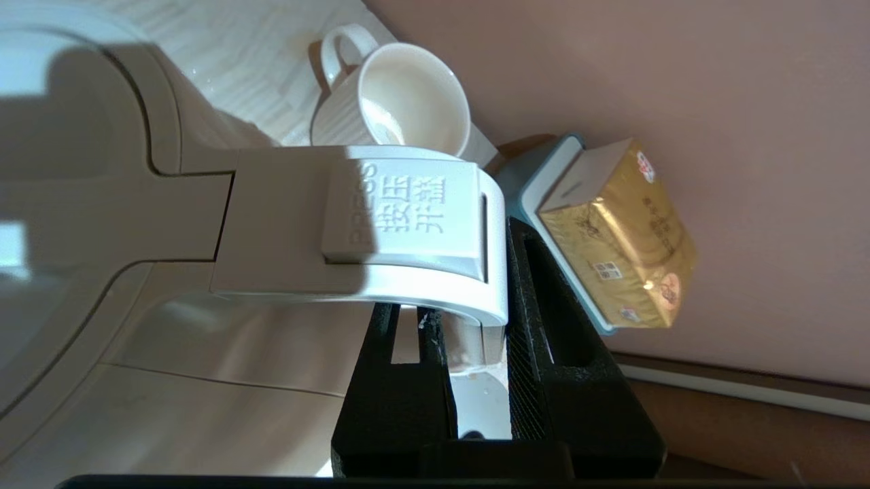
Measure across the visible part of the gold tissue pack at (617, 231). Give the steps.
Actual size: about 17.2 cm
Endpoints: (561, 148), (675, 315)
Apparent size = sqrt((675 - 561)^2 + (315 - 148)^2) = 202 px
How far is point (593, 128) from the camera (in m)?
0.401
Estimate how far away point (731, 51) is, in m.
0.284
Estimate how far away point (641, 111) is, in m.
0.361
